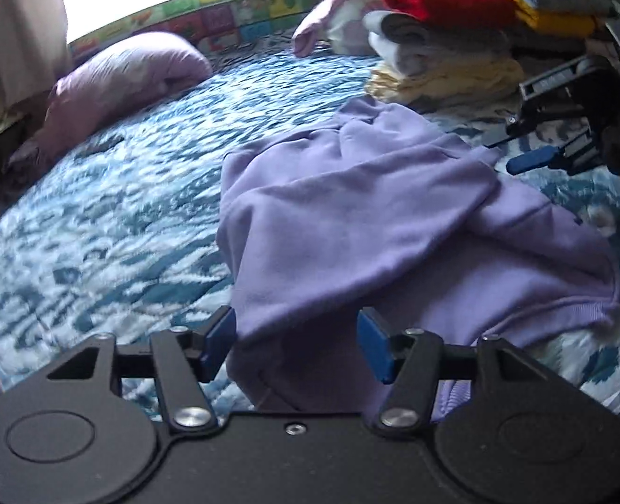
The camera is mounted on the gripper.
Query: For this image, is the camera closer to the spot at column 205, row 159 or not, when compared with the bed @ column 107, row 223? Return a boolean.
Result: False
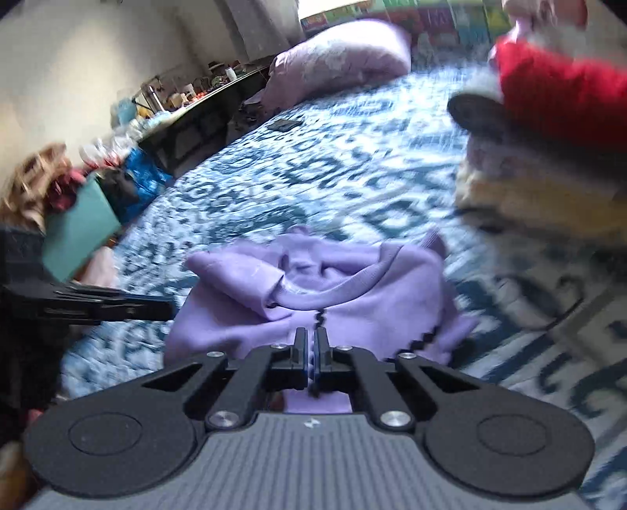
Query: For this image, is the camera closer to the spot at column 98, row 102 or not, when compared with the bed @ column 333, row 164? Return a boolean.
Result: False
